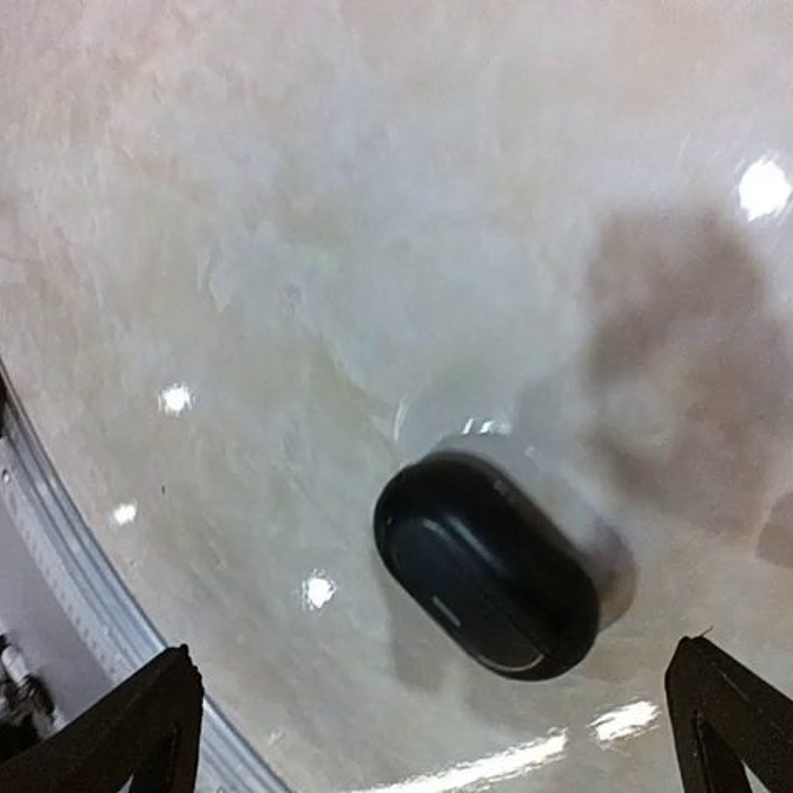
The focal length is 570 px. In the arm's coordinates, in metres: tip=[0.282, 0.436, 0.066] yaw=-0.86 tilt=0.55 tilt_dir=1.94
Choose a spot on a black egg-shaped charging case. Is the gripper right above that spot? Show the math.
Black egg-shaped charging case: at (465, 541)
Going straight down, the gripper lands at: (509, 591)
Error right in the picture ≈ -0.012 m
Error up in the picture ≈ 0.010 m
Picture right, in the arm's axes = (cos(yaw), sin(yaw)) = (cos(-0.86), sin(-0.86)) = (0.652, -0.758)
Picture up, in the arm's axes = (-sin(yaw), cos(yaw)) = (0.758, 0.652)
Move = error right · picture right + error up · picture up = -0.012 · (0.652, -0.758) + 0.010 · (0.758, 0.652) = (0.000, 0.016) m
New position = tip + move = (0.282, 0.436) + (0.000, 0.016) = (0.282, 0.452) m
Distance to move = √(0.000² + 0.016²) = 0.016 m
Lined up (within 0.02 m)? 0.016 < 0.02, so yes
